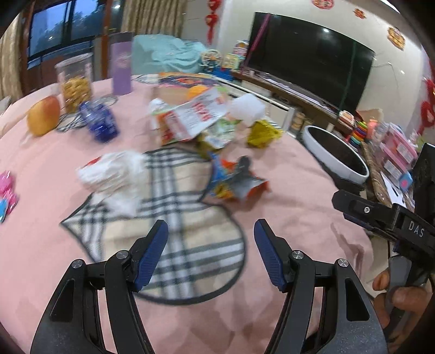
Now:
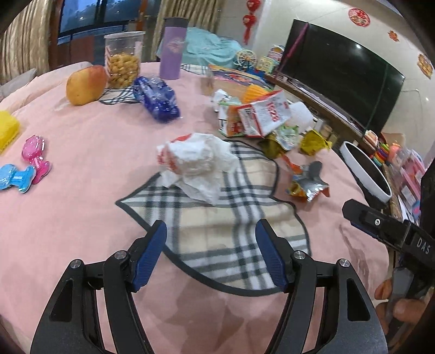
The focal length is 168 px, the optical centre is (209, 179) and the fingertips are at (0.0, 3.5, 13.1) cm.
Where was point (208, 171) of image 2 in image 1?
[124, 187]
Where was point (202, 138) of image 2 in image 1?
[110, 158]
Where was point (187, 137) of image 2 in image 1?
[98, 159]
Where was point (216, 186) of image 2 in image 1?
[134, 199]
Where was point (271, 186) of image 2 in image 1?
[202, 190]
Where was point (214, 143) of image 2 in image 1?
[126, 160]
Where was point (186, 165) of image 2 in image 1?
[97, 186]
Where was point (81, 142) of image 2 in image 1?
[38, 173]
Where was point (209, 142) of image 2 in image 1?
[120, 159]
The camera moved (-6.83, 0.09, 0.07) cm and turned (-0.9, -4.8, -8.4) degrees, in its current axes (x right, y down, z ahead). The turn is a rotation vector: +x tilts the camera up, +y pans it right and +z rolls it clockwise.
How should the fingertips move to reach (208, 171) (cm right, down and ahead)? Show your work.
Match in image 1: (124, 187)
Lens distortion: too large to triangulate
Depth ≈ 14.9 cm
Right of the camera = (x − centre x) × depth ÷ focal length = (208 − 209) × 14.9 ÷ 168 = -0.1 cm
Down from the camera = (y − centre y) × depth ÷ focal length = (171 − 179) × 14.9 ÷ 168 = -0.7 cm
From the fingertips = (right, down, depth) − fingertips = (-0.1, -0.7, 14.9) − (0.0, 3.5, 13.1) = (-0.1, -4.2, 1.8) cm
Between the fingers? no
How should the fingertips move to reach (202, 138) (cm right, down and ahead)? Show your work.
Match in image 1: (110, 158)
Lens distortion: too large to triangulate
Depth ≈ 13.7 cm
Right of the camera = (x − centre x) × depth ÷ focal length = (202 − 209) × 13.7 ÷ 168 = -0.6 cm
Down from the camera = (y − centre y) × depth ÷ focal length = (138 − 179) × 13.7 ÷ 168 = -3.3 cm
From the fingertips = (right, down, depth) − fingertips = (-0.6, -3.3, 13.7) − (0.0, 3.5, 13.1) = (-0.6, -6.8, 0.6) cm
Between the fingers? no
